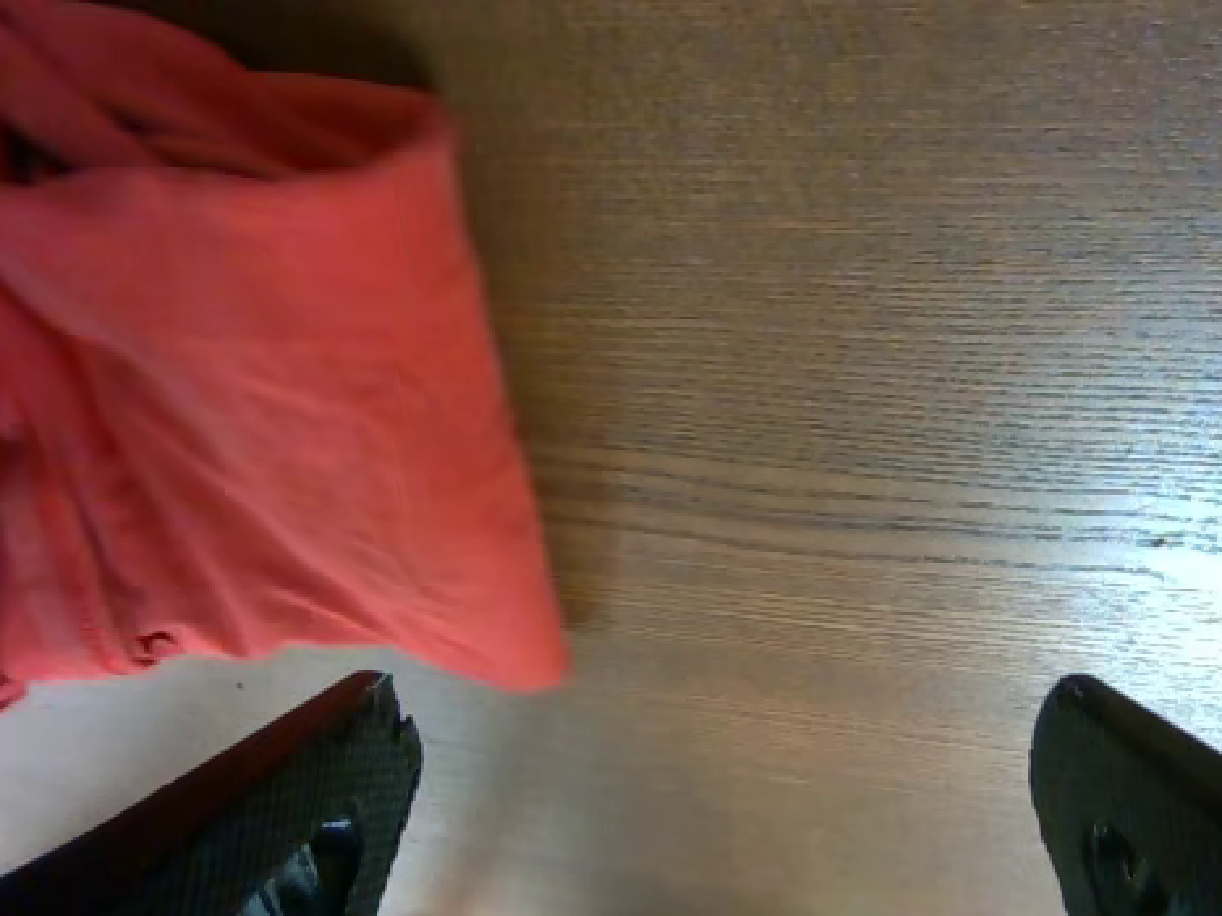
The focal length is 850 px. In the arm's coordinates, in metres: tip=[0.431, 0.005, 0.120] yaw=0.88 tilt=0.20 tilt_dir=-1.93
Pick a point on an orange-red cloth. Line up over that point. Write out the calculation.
Orange-red cloth: pixel (189, 331)
Spot straight below the gripper: (823, 362)
Gap right in the image: about -0.128 m
Gap up in the image: about 0.017 m
Image right, in the arm's axes = (cos(yaw), sin(yaw)) = (cos(0.88), sin(0.88)) = (0.637, 0.771)
Image up, in the arm's axes = (-sin(yaw), cos(yaw)) = (-0.771, 0.637)
Move = gap right * image right + gap up * image up = -0.128 * (0.637, 0.771) + 0.017 * (-0.771, 0.637) = (-0.095, -0.088) m
Target = tip + move = (0.431, 0.005) + (-0.095, -0.088) = (0.336, -0.083) m
Distance to move = sqrt((-0.095)^2 + (-0.088)^2) = 0.129 m
Lined up already (within 0.02 m)? 0.129 >= 0.02, so no
